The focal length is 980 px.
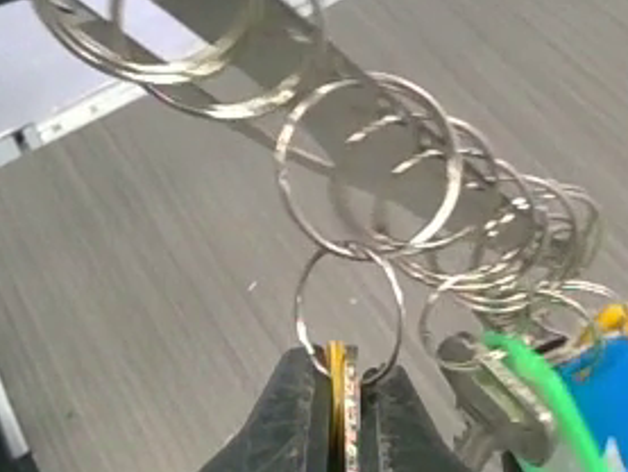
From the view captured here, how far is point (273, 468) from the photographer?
0.098 metres

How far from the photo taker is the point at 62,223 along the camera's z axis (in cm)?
71.9

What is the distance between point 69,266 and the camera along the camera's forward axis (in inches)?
27.25

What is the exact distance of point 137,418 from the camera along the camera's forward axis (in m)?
0.605

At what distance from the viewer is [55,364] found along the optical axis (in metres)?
0.642

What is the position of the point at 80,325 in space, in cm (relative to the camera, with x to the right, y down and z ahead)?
(-15.3, 6.0, 65.8)

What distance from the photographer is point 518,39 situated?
2.461 feet

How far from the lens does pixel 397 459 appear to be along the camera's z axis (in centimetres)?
9.9

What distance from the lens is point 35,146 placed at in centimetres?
80.1

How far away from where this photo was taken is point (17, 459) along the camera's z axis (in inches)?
23.65
